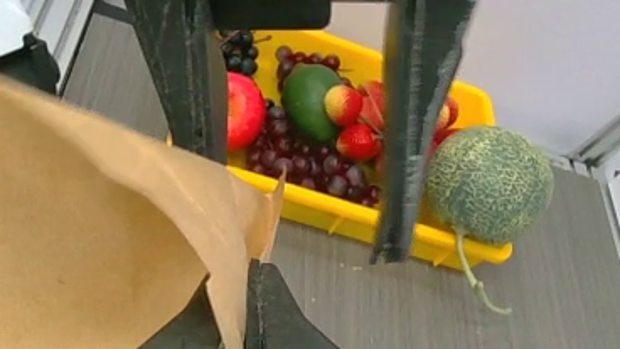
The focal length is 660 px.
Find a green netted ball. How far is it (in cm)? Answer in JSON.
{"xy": [487, 179], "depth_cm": 60.7}
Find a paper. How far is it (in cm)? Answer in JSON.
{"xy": [31, 235], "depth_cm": 13.7}
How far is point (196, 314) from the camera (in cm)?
10.7
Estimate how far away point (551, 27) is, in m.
0.806
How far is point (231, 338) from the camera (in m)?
0.096
